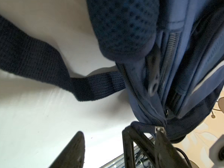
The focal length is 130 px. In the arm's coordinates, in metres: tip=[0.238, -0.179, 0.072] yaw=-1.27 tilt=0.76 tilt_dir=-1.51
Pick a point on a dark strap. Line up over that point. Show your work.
Dark strap: at (96, 83)
Where the gripper would land: (82, 95)
Error right in the picture ≈ 0.019 m
Error up in the picture ≈ 0.003 m
Picture right, in the arm's axes = (cos(yaw), sin(yaw)) = (cos(-1.27), sin(-1.27)) = (0.296, -0.955)
Picture up, in the arm's axes = (-sin(yaw), cos(yaw)) = (0.955, 0.296)
Move = error right * picture right + error up * picture up = 0.019 * (0.296, -0.955) + 0.003 * (0.955, 0.296) = (0.008, -0.017) m
New position = tip + move = (0.238, -0.179) + (0.008, -0.017) = (0.246, -0.196) m
Distance to move = sqrt(0.008^2 + (-0.017)^2) = 0.019 m
Lined up already (within 0.02 m)? 0.019 < 0.02, so yes
